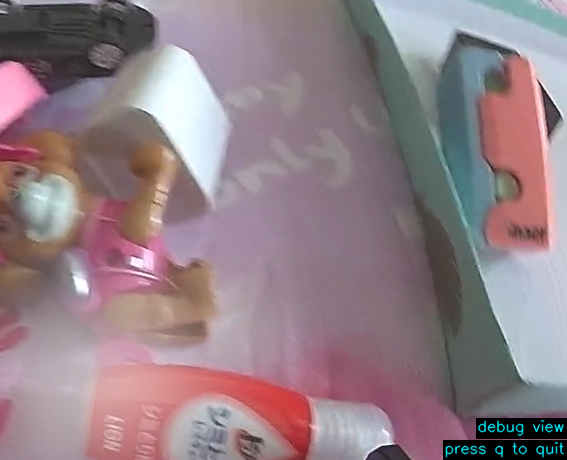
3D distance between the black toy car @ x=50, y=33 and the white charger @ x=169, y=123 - 66 mm
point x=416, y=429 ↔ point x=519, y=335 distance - 55 mm
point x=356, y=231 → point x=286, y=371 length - 57 mm
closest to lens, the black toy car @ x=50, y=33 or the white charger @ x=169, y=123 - the white charger
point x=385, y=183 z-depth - 190 mm
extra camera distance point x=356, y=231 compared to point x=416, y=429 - 37 mm
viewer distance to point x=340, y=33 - 245 mm
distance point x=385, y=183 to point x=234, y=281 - 74 mm
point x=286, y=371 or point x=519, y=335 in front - point x=286, y=371
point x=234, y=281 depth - 150 mm
